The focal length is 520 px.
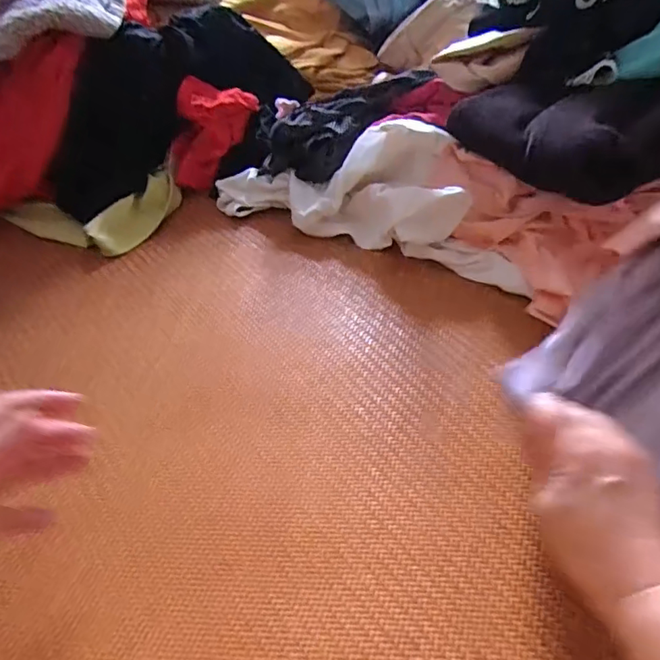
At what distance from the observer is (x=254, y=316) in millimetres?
502

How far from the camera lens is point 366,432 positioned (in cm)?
40.7

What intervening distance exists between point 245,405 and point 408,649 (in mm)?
214

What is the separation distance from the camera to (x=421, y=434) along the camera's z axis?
0.404 metres

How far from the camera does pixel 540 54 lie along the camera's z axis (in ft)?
1.685

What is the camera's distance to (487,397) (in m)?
0.423

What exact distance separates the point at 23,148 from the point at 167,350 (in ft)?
1.073

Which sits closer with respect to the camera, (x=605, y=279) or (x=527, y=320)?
(x=605, y=279)

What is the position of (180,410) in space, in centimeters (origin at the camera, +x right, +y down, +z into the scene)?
(-12.5, 6.7, 43.3)

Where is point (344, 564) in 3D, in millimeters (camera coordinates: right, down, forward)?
(10, 156, 345)

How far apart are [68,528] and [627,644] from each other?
0.354 meters

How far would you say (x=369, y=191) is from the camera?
1.778 ft

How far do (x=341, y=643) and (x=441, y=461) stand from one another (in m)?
0.141

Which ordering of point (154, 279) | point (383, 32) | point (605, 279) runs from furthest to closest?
1. point (383, 32)
2. point (154, 279)
3. point (605, 279)

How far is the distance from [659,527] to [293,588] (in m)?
0.217

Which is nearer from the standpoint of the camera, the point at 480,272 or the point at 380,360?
the point at 380,360

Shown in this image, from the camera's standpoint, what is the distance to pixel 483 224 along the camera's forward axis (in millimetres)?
518

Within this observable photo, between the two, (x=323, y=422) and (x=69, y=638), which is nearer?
(x=69, y=638)

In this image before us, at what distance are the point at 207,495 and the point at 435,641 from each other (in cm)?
18.3

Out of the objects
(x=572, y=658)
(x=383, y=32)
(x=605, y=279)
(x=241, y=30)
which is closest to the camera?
(x=572, y=658)

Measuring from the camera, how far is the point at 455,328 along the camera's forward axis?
1.559ft

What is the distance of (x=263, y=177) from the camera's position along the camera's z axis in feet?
1.986

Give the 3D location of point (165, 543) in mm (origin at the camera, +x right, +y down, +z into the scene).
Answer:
(-115, 149, 360)
